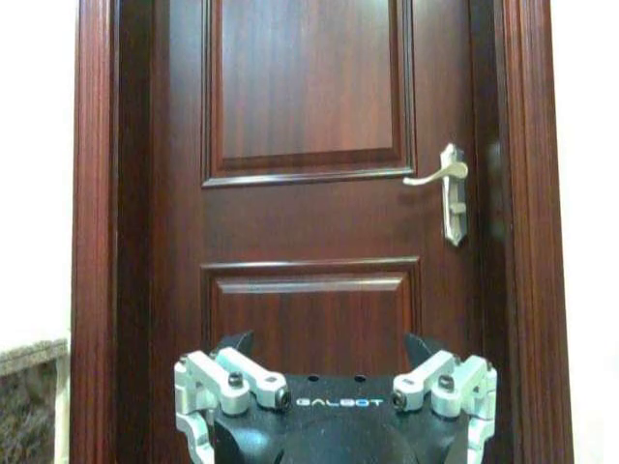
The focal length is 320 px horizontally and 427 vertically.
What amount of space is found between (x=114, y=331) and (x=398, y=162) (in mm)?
590

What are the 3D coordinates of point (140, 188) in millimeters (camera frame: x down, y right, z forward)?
(-73, -356, 636)

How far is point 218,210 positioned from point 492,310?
1.819ft

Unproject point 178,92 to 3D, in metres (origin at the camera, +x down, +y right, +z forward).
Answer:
(-0.237, -0.298, 0.681)

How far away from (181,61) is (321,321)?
1.706 ft

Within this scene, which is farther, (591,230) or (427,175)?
(427,175)

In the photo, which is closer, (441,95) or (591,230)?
(591,230)

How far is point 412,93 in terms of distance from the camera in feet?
2.086

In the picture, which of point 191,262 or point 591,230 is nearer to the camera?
point 591,230

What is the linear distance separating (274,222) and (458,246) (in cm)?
37.1

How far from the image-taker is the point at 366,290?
0.632 metres

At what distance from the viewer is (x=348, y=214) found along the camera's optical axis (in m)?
0.639

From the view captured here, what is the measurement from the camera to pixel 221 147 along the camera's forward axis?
26.29 inches

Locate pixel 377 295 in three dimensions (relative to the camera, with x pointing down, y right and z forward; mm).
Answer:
(88, 126, 630)

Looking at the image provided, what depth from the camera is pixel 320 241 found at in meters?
0.643

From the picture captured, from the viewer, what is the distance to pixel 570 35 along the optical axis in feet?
1.693

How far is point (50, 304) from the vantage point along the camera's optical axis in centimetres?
62.9

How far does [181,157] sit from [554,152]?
69.3 centimetres

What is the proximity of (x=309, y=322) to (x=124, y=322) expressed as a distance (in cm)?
35.2

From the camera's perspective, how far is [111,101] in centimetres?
57.7

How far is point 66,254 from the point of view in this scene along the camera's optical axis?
63.9 centimetres
